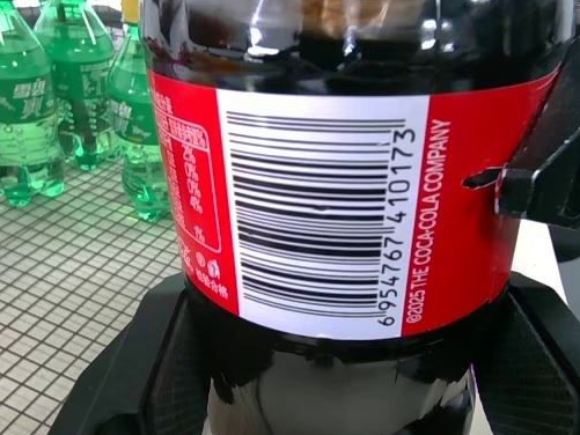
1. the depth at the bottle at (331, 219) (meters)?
About 0.056 m.
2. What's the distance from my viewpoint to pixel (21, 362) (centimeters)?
About 24.4 cm.
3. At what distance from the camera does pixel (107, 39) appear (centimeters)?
About 36.5 cm.
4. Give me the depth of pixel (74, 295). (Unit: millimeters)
About 287 mm.
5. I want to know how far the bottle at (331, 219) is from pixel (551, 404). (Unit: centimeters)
About 4.1 cm.
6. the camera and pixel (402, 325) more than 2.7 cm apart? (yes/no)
Yes.
